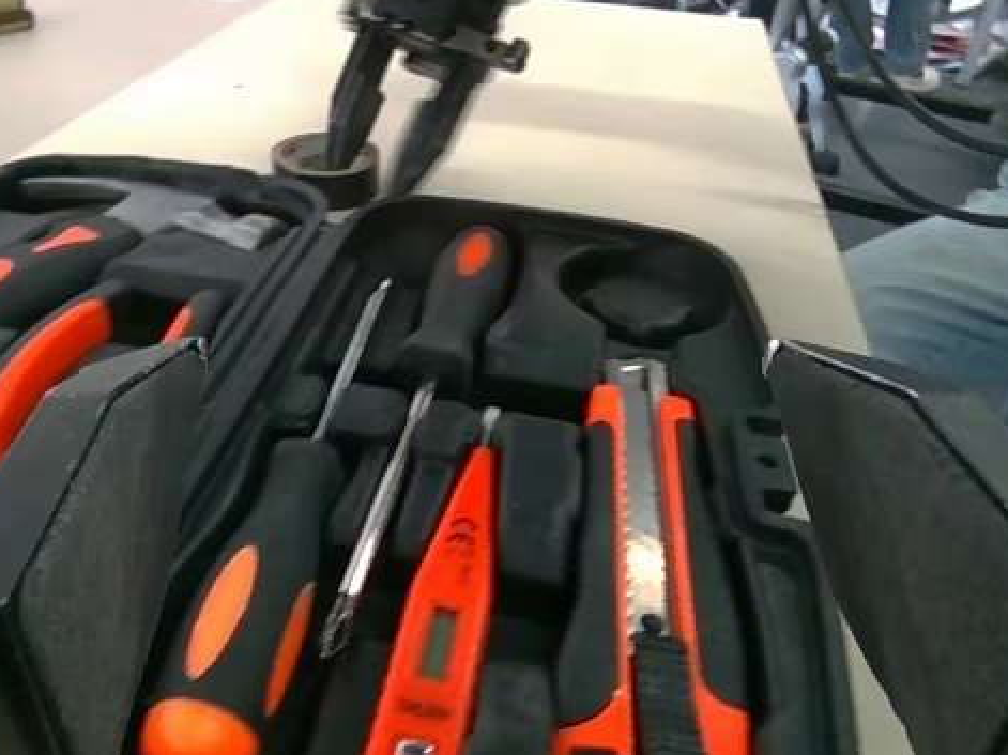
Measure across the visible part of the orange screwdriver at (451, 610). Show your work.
Actual size ≈ 1.8 cm
Edges: (407, 599), (488, 619)
Apparent size = sqrt((488 - 407)^2 + (619 - 599)^2) = 83 px
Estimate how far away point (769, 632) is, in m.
0.174
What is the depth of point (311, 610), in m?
0.184
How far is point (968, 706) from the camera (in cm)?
6.6
